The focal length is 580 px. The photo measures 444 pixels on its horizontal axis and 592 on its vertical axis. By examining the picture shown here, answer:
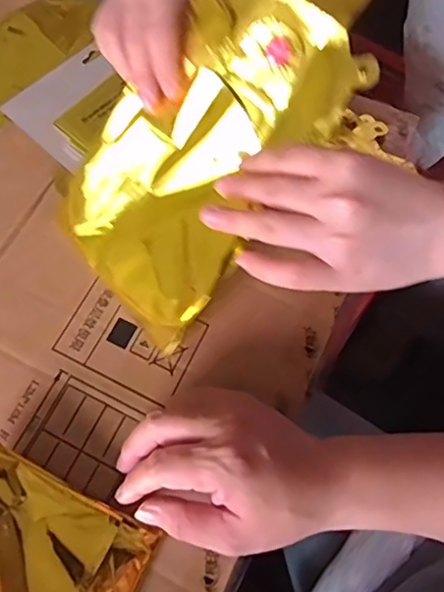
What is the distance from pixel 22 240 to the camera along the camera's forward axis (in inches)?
17.24

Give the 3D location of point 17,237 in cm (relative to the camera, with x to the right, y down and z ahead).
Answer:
(-15.8, -4.8, 43.9)

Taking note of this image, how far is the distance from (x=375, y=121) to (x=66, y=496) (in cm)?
37.2

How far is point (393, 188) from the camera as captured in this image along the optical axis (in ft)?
0.981

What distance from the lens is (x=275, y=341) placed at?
41.8 centimetres

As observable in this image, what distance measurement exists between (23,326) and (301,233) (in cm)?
22.1

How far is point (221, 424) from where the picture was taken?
338 millimetres

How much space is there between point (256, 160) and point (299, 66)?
0.060m

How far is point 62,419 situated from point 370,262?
9.02 inches

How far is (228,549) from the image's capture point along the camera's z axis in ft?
1.102

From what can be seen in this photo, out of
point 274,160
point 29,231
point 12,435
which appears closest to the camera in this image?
point 274,160

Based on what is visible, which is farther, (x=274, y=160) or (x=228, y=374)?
(x=228, y=374)

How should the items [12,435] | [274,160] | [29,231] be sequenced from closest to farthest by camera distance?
[274,160] < [12,435] < [29,231]

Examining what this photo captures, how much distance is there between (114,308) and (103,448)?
9.5cm

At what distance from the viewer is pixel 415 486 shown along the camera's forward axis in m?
0.353

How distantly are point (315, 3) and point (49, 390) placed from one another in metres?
0.300

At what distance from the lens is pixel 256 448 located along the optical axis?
0.333 metres

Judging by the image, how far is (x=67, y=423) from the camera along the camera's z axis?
1.296ft

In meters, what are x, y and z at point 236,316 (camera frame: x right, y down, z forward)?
(0.010, 0.012, 0.422)

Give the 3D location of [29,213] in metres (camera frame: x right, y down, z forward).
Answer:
(-0.151, -0.067, 0.445)

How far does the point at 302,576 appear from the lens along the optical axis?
2.032 ft

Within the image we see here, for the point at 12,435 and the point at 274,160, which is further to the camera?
the point at 12,435
